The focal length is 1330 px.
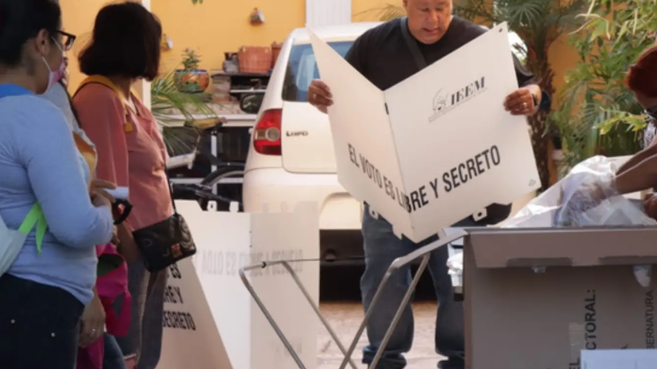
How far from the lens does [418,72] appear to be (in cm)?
508

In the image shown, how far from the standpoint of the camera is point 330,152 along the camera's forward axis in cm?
817

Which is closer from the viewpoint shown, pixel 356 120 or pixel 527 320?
pixel 527 320

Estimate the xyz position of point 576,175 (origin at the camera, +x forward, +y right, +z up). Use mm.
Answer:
(3900, 723, 25)

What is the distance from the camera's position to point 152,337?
4932 millimetres

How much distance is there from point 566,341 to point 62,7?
2.68 m

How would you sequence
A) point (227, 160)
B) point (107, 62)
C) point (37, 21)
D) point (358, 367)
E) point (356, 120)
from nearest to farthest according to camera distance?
point (37, 21)
point (107, 62)
point (356, 120)
point (358, 367)
point (227, 160)

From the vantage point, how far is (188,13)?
52.5 feet

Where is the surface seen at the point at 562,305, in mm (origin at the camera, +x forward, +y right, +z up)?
(3409, 595, -309)

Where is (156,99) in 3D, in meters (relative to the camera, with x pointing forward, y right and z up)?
(10.70, -1.38, 0.69)

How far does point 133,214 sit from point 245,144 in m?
8.62

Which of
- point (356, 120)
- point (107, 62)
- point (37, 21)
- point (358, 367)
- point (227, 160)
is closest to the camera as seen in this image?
point (37, 21)

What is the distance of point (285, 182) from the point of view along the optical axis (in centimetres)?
819

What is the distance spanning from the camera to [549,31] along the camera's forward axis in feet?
47.9

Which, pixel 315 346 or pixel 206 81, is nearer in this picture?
pixel 315 346

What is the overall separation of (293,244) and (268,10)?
1022cm

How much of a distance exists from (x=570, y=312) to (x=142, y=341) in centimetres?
199

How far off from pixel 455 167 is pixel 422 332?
2.99m

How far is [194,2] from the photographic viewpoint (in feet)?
49.5

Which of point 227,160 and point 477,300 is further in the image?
point 227,160

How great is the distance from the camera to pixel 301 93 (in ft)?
27.6

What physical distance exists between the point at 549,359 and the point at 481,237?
0.39 metres

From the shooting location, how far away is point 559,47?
14946 mm
